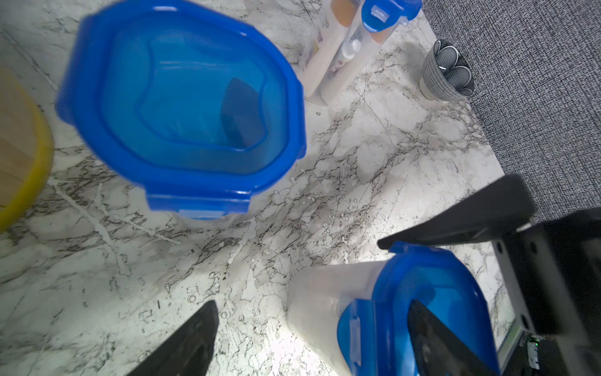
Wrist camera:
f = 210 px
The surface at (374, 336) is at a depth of 83 mm.
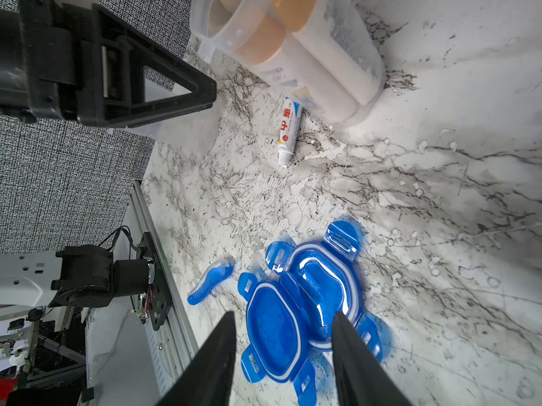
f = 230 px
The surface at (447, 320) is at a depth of 142 mm.
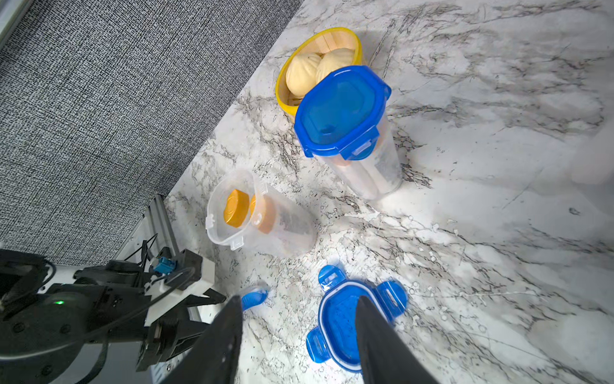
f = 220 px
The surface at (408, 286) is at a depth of 246 mm.
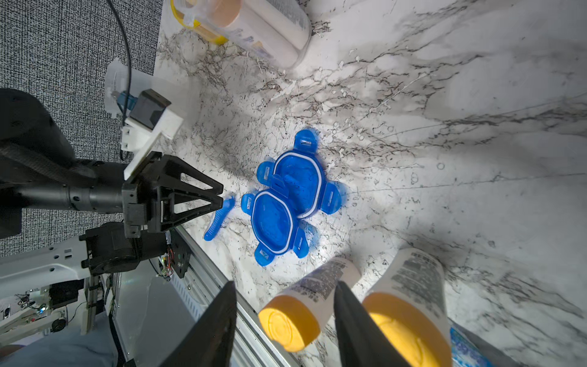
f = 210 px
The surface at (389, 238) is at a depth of 206 mm.
